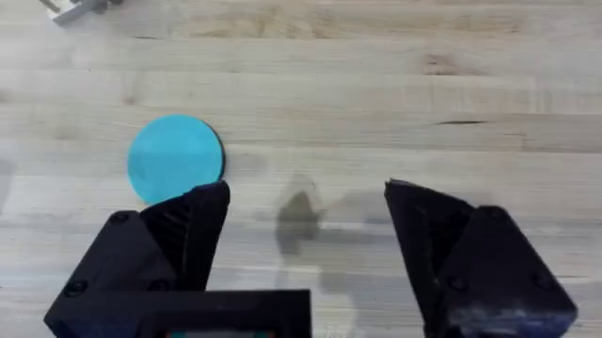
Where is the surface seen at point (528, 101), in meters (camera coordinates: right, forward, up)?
(0.261, 0.402, 0.073)

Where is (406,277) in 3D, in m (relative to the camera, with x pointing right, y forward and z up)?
(0.113, 0.383, -0.127)

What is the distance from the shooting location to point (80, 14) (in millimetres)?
446

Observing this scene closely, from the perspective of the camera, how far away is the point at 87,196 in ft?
1.36

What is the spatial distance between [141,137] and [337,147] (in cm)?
23.6

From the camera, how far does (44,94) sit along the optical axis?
1.429ft

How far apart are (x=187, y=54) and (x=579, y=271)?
51.8cm

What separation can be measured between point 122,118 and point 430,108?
1.229ft

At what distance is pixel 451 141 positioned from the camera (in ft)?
1.31

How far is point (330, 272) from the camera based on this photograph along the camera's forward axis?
38.8 centimetres

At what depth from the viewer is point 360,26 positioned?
425 mm

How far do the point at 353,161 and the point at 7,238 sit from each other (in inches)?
16.71

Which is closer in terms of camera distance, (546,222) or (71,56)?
(546,222)

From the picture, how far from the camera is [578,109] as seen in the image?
39.8 cm

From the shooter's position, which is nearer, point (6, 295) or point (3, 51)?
point (6, 295)

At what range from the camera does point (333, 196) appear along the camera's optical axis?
0.40 meters

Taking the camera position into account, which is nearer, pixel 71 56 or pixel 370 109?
pixel 370 109

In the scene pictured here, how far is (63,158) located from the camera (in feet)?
1.39

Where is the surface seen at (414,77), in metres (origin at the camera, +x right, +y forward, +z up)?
(0.131, 0.413, 0.104)

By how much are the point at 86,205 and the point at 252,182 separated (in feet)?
0.67

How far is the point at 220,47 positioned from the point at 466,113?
30.9 cm
